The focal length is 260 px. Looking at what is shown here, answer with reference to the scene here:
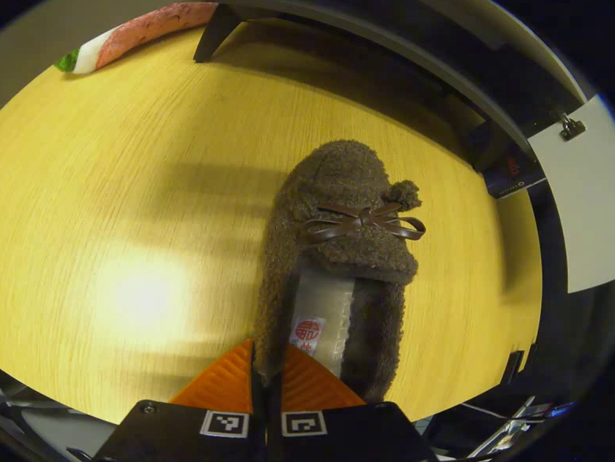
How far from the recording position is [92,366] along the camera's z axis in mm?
94

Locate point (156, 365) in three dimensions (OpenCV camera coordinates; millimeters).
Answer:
(-89, 94, 114)

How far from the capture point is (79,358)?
0.09 metres

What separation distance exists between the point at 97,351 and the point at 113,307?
3.8 cm

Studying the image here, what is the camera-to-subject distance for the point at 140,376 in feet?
0.35

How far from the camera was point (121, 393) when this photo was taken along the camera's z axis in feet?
0.32

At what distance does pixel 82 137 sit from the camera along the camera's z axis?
12.7 cm

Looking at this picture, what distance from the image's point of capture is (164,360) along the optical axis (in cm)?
11.7

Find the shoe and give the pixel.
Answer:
(341, 261)

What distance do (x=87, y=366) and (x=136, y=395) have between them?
0.131 ft

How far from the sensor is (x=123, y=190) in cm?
13.4

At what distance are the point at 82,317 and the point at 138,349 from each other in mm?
44

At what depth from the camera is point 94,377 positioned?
92 millimetres

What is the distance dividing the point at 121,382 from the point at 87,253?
0.10 meters

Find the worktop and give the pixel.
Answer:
(93, 214)

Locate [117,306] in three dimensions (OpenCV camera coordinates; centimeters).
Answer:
(-11.3, 5.2, 11.4)
